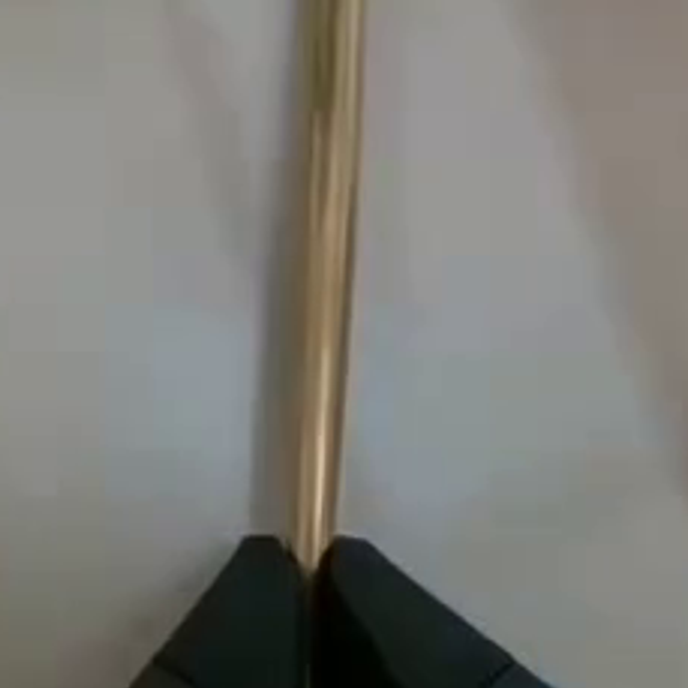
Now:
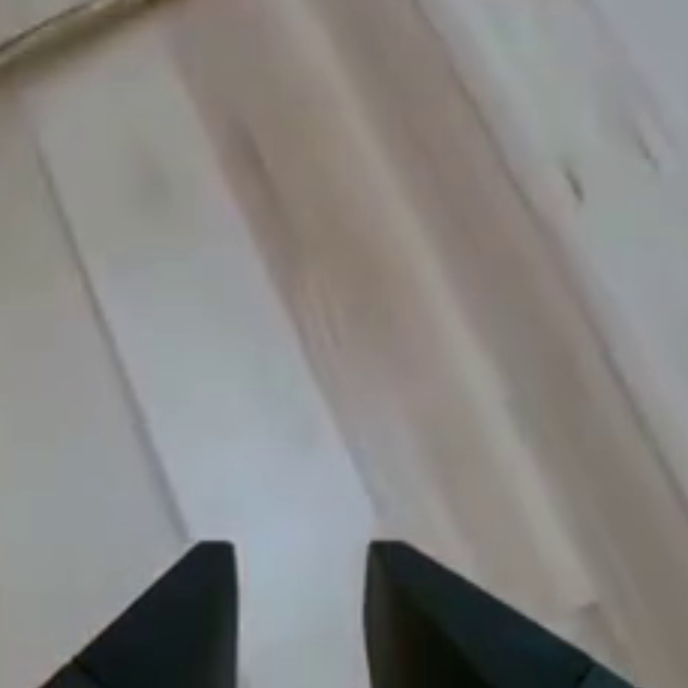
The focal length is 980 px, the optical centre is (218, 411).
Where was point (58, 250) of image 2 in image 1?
out of view
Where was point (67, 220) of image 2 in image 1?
out of view
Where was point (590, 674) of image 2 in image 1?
on the gripper
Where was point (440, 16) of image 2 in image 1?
out of view
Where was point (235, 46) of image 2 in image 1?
out of view
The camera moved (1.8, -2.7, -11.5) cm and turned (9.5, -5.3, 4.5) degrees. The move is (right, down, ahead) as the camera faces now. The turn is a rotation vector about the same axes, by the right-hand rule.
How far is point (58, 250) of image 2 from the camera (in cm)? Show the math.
Match in image 1: out of view, so can't triangulate
Estimated depth ≈ 24.5 cm
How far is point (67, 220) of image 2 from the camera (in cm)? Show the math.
Match in image 1: out of view, so can't triangulate
Estimated depth ≈ 24.8 cm
